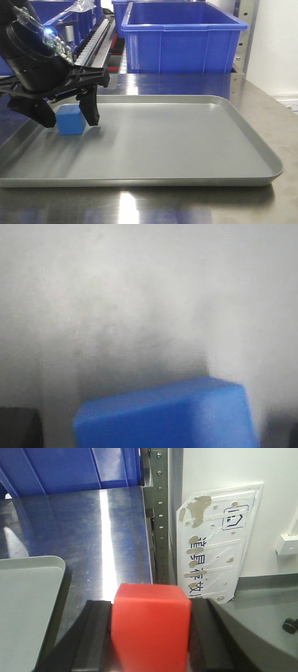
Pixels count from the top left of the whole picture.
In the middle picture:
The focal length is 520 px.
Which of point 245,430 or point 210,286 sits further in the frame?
point 210,286

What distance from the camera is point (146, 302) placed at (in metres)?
0.140

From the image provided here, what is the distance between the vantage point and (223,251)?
13.9 centimetres

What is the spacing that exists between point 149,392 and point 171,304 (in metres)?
0.026

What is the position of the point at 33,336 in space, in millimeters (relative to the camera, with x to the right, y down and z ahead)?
(-30, 0, 138)

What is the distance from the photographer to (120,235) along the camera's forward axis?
0.460ft

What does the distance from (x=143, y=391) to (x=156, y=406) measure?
0.025 meters

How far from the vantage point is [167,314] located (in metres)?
0.139

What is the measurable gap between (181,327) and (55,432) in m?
0.043

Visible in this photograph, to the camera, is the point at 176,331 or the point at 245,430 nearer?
the point at 245,430

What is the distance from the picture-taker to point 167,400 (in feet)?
0.356

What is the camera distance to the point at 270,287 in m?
0.139

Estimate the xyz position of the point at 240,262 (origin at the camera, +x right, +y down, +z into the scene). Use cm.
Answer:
(2.4, -2.0, 13.9)

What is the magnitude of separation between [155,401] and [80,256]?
50mm

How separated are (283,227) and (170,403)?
6.2 centimetres

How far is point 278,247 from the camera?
0.457 feet

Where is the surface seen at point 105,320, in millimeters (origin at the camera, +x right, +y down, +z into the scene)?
(-11, -4, 140)

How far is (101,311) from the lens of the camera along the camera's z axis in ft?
0.458

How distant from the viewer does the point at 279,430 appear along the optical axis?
0.139 metres
